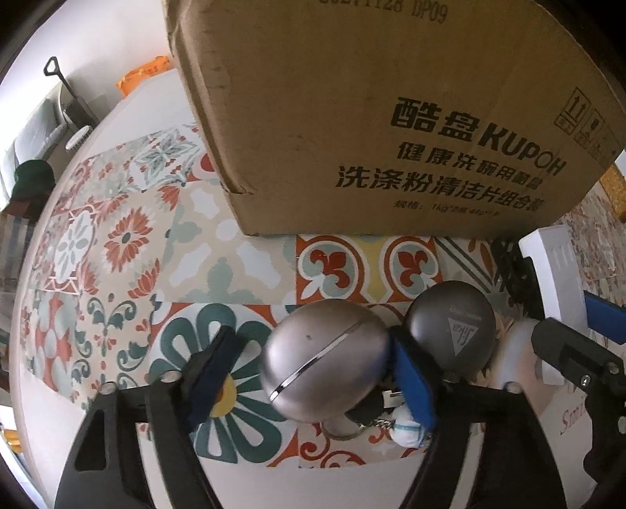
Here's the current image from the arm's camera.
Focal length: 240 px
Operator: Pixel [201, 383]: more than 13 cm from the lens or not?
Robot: No
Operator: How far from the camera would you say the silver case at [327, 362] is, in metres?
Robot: 0.089 m
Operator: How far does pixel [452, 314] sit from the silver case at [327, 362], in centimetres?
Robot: 6.4 cm
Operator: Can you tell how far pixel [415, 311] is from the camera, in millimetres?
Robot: 107 mm
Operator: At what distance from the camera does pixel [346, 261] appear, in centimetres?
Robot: 14.0 cm
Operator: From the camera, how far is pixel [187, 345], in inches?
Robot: 4.7 in
